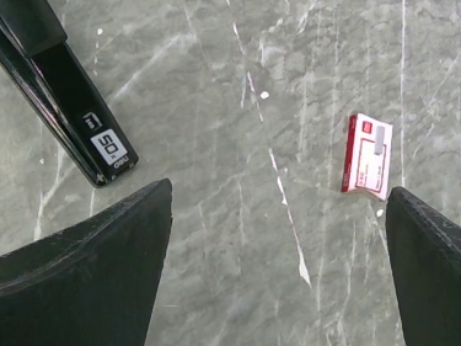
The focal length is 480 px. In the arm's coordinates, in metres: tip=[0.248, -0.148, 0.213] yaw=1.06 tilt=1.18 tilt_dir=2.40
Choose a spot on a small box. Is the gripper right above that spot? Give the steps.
Small box: pixel (368, 156)
Going straight down, the gripper lands at: (142, 223)
Gap right in the picture ~ 0.177 m
Gap up in the picture ~ 0.061 m
Picture right, in the arm's axes = (cos(yaw), sin(yaw)) = (cos(1.06), sin(1.06)) = (0.489, 0.872)
Picture up, in the arm's axes = (-sin(yaw), cos(yaw)) = (-0.872, 0.489)
Move = gap right * picture right + gap up * picture up = 0.177 * (0.489, 0.872) + 0.061 * (-0.872, 0.489) = (0.033, 0.184) m
Goal = tip + move = (0.248, -0.148) + (0.033, 0.184) = (0.281, 0.036) m
Length of the move = sqrt(0.033**2 + 0.184**2) = 0.187 m
Lined up (within 0.02 m)? 0.187 >= 0.02, so no
